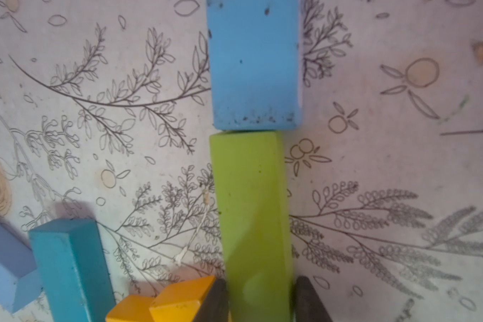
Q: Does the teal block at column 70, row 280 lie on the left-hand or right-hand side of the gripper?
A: Left
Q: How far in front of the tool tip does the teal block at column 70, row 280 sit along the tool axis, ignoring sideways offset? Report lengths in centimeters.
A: About 1.7 cm
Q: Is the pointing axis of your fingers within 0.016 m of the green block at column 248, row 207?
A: No
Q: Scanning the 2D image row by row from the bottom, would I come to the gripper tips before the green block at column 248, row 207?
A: Yes
